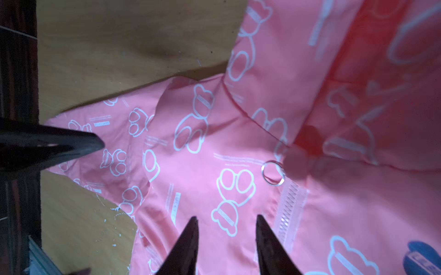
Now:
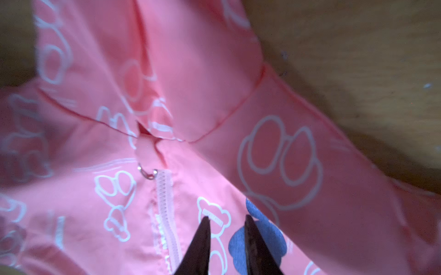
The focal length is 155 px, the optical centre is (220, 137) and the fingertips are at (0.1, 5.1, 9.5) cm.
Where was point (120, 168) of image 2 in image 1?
[247, 166]
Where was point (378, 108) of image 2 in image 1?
out of view
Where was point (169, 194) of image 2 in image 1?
[296, 214]
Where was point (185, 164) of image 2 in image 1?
[337, 191]
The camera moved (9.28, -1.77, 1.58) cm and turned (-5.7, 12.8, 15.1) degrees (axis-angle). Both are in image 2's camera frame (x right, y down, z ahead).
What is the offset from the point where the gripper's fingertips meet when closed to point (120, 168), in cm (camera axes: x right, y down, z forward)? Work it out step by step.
In image 1: (247, 166)
Lens distortion: small
Corrected for the turn = (247, 166) rotated by (5.7, -12.8, -15.1) degrees = (217, 147)
Parallax in x = 217 - 120 = 97 px
Pixels from centre = 217 - 220 = -3 px
Depth = (focal length * move right - pixels from centre * move ahead) / parallax = (155 * 9.28 - (-3) * 1.58) / 97 = (1438.4 - (-4.74)) / 97 = 1443.14 / 97 = 14.9 cm
Right of the camera ~ -9.7 cm
Down from the camera ~ 2.8 cm
Offset = (right, down, depth) - fingertips = (-9.7, 2.8, 14.9) - (0.1, 5.1, 9.5) = (-9.8, -2.3, 5.4) cm
Between the fingers? no
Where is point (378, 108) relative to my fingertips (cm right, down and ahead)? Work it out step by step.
In image 1: out of view, so can't triangulate
Depth ~ 10.6 cm
Right of the camera ~ 10.9 cm
Down from the camera ~ -1.8 cm
Offset = (right, down, depth) - fingertips = (10.9, -1.8, 10.6) - (0.1, 5.1, 9.5) = (10.8, -6.9, 1.1) cm
Between the fingers? no
